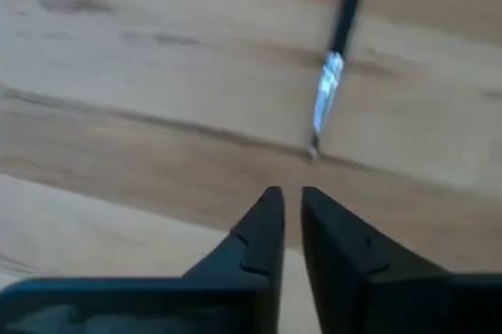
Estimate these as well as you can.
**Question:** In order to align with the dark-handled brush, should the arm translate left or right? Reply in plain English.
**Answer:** Going by the photo, right.

